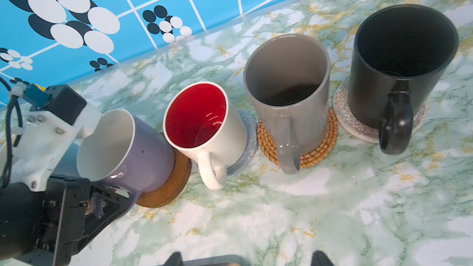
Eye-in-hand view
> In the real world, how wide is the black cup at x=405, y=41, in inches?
~2.9 in.
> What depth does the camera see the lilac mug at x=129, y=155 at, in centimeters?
~26.7 cm.
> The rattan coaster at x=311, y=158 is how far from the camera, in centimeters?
~28.9 cm.
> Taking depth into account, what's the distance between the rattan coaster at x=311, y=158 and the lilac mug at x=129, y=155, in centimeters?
~21.7 cm.
